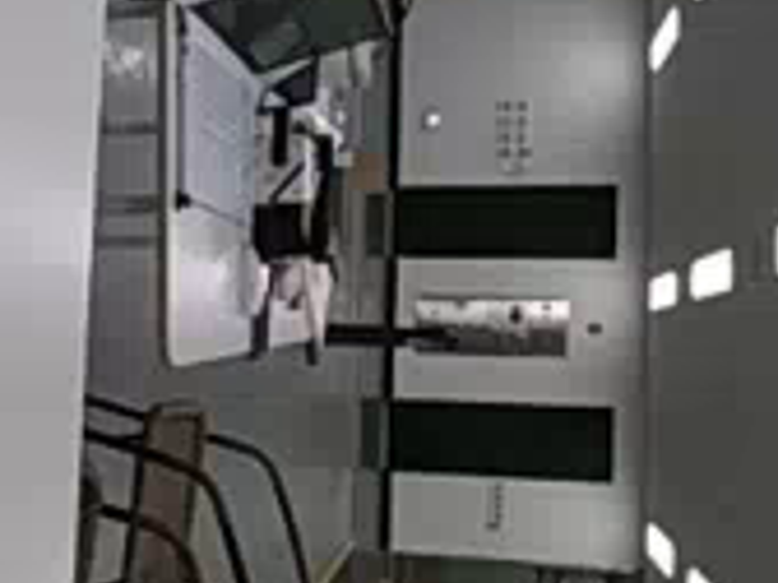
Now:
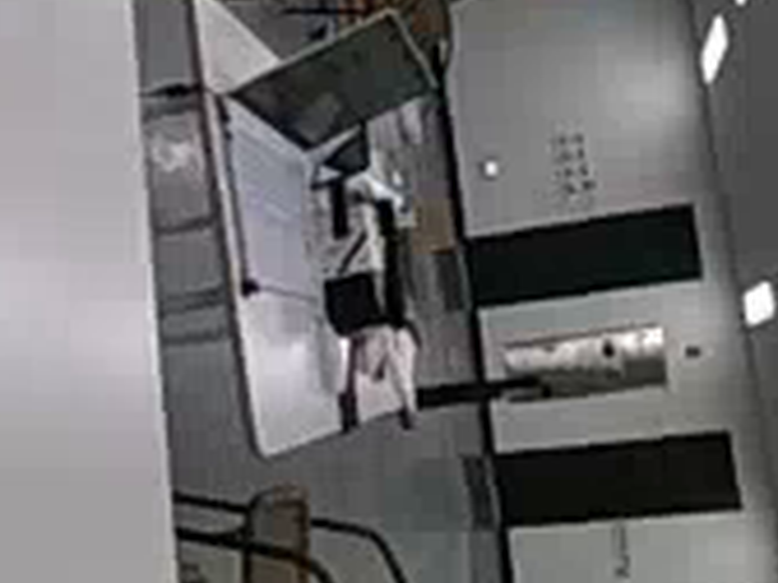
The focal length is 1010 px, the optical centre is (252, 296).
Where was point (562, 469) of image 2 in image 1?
[453, 422]
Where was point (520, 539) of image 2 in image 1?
[403, 483]
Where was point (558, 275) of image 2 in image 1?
[479, 235]
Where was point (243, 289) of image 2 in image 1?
[176, 201]
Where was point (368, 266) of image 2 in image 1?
[299, 197]
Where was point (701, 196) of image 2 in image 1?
[628, 180]
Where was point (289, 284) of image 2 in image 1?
[220, 203]
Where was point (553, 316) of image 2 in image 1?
[469, 274]
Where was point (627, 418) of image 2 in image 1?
[522, 382]
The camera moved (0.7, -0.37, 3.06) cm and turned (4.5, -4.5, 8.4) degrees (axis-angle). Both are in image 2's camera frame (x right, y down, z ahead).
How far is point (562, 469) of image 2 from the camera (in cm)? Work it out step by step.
In image 1: (453, 422)
Lens distortion: small
With the camera's turn undone = (453, 422) rotated by (-4.5, 4.5, -8.4) degrees = (563, 469)
Parallax in x = 563 − 562 = 1 px, too small to triangulate
Depth by eye ≈ 880.7 cm
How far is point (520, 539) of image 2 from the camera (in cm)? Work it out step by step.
In image 1: (403, 483)
Lens distortion: small
With the camera's turn undone = (403, 483) rotated by (-4.5, 4.5, -8.4) degrees = (521, 539)
Parallax in x = 521 − 520 = 1 px, too small to triangulate
Depth by eye ≈ 888.3 cm
